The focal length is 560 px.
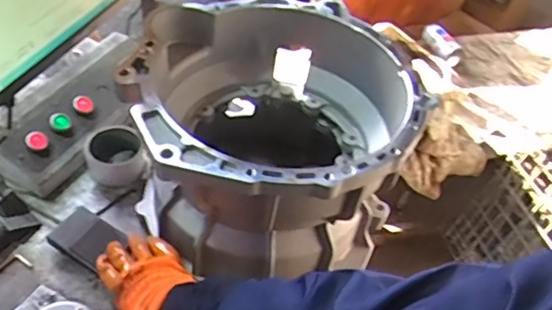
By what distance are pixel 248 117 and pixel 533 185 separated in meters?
0.850

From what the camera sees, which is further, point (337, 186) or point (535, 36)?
point (535, 36)

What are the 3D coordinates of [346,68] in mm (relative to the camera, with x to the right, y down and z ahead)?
(93, -115, 763)

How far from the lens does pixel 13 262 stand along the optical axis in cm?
70.2

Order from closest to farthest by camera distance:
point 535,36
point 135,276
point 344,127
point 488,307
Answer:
point 488,307, point 135,276, point 344,127, point 535,36

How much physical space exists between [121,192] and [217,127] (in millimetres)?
194

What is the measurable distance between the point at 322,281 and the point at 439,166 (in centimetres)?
107.0

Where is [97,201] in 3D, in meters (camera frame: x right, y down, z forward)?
(-0.264, 0.068, 0.800)

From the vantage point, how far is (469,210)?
1646 millimetres

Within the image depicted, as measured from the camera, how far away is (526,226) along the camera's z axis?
4.745ft

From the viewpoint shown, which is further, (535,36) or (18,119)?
(535,36)

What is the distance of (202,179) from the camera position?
20.72 inches

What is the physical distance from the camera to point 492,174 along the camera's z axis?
1493 millimetres

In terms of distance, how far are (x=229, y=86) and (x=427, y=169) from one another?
0.766 metres

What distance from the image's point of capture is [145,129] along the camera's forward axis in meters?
0.557

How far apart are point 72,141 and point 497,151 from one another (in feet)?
3.658

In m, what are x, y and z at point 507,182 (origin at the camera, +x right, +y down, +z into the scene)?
(0.591, 0.073, 1.483)

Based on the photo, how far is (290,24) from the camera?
77.1 centimetres

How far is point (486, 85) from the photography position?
68.43 inches

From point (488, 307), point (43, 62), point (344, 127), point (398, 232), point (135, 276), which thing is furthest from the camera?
point (398, 232)

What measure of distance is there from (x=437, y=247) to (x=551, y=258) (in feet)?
5.305

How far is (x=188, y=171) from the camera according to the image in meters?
0.522

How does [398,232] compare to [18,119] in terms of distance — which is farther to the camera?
[398,232]
